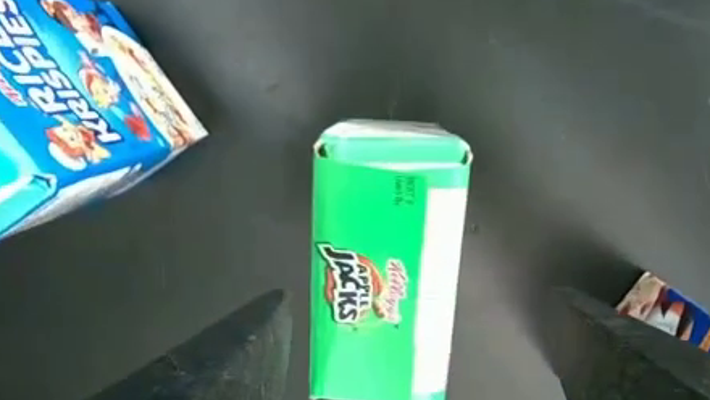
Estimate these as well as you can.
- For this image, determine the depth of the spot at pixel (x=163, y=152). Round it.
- 20 centimeters
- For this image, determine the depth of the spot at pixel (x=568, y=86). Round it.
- 23 centimeters
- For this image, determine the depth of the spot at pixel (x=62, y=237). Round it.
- 27 centimeters
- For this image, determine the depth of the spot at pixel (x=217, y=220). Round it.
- 26 centimeters
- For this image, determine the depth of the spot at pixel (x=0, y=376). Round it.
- 29 centimeters
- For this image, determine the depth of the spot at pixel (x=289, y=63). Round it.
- 24 centimeters
